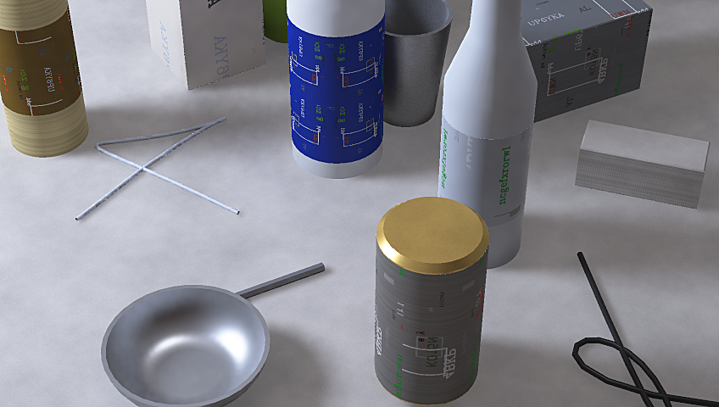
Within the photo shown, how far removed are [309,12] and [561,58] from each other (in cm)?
22.0

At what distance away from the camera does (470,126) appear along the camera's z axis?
86.0cm

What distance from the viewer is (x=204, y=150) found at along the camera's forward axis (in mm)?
1036

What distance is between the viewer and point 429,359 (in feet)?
2.663

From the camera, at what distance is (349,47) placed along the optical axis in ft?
3.067

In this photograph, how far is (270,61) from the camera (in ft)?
3.693

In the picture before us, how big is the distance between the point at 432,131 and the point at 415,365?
11.16 inches

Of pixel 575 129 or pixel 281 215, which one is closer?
pixel 281 215

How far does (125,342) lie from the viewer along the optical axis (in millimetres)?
862

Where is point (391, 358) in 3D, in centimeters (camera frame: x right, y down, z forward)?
(1.9, 9.4, 82.5)

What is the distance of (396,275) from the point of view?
0.777 meters

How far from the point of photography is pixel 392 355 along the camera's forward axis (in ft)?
2.701

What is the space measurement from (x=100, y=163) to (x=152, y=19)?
0.150 m

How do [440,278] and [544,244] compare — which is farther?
[544,244]

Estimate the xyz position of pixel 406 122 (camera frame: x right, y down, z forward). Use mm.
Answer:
(37, -63, 1055)

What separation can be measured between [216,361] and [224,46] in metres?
0.317

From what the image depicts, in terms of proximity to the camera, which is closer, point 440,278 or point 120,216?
point 440,278
